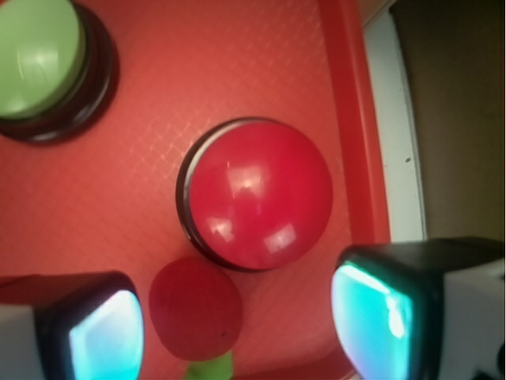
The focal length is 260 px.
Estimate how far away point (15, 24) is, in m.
0.112
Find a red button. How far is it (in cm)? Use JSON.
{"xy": [258, 192], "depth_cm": 11.8}
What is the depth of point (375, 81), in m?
0.172
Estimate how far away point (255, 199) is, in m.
0.118
